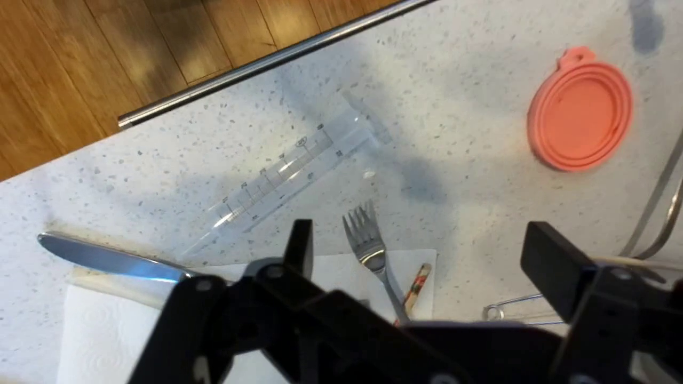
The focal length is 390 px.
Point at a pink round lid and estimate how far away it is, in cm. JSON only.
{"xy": [580, 115], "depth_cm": 33.3}
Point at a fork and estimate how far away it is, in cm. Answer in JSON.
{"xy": [368, 248], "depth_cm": 33.7}
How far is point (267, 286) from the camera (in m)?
0.11
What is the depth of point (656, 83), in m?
0.34
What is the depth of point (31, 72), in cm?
101.2
